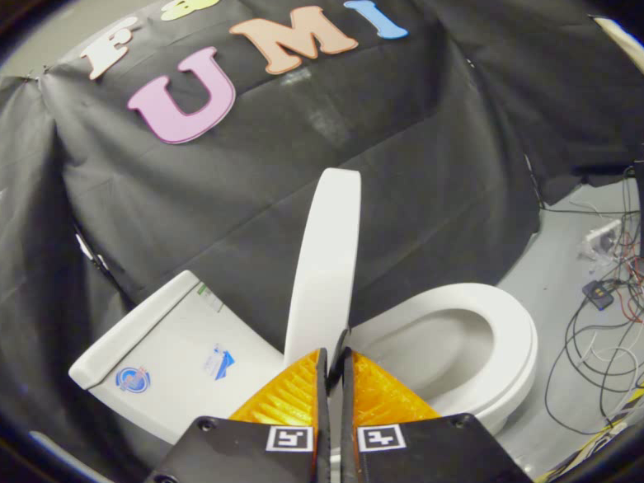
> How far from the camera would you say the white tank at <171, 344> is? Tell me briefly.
About 33.8 centimetres.
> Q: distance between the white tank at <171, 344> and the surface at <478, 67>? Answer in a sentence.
That's roughly 138.5 centimetres.
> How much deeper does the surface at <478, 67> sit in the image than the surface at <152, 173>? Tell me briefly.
12.9 centimetres, approximately.
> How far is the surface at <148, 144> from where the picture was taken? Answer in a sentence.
I'd say 59.2 centimetres.
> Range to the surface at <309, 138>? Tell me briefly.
67.2 centimetres or so.
